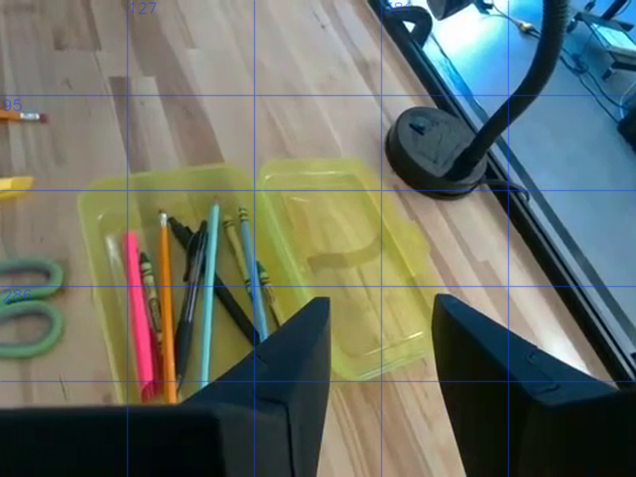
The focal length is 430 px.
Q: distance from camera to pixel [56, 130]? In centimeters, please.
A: approximately 39.9 centimeters
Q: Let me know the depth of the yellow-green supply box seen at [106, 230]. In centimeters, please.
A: approximately 36.2 centimeters
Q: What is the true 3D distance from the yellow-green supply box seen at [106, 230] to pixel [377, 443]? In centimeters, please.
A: approximately 28.0 centimeters
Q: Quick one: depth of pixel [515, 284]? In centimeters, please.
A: approximately 46.1 centimeters
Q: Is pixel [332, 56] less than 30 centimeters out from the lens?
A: no
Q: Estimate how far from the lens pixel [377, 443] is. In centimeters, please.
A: approximately 33.1 centimeters
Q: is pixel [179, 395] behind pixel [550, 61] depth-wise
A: no
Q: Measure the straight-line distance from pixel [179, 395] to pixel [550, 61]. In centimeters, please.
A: approximately 42.2 centimeters
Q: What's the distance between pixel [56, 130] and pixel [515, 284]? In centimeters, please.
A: approximately 48.5 centimeters
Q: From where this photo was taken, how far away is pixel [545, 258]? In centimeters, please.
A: approximately 48.1 centimeters
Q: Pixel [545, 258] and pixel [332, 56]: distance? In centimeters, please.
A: approximately 38.3 centimeters
